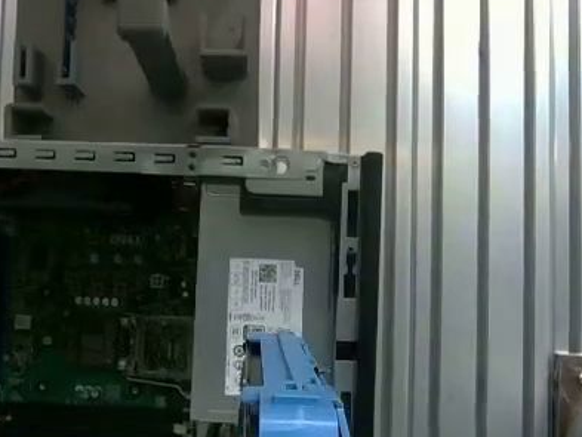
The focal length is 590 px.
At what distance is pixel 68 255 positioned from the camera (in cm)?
46.3

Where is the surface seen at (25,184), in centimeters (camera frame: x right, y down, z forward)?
(-21.0, -2.7, 45.3)

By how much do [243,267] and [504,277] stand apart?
0.273 m

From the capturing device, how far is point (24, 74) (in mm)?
472

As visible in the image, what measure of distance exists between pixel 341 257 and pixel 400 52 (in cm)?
26.3

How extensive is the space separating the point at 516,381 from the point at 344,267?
0.855 ft

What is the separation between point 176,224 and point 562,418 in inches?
14.00

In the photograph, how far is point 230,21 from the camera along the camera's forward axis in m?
0.505

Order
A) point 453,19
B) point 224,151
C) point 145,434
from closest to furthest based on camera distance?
1. point 224,151
2. point 145,434
3. point 453,19

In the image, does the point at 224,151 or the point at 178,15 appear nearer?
the point at 224,151

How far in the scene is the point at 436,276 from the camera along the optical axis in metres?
0.507

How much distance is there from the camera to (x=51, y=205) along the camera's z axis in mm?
452

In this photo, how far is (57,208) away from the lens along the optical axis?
456mm

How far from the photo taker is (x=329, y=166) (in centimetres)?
33.4

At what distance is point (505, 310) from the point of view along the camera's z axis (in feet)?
1.665

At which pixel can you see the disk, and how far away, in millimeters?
(298, 417), 129 millimeters

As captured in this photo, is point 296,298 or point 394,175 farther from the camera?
point 394,175

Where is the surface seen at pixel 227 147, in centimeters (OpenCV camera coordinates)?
(-3.6, -3.9, 32.7)
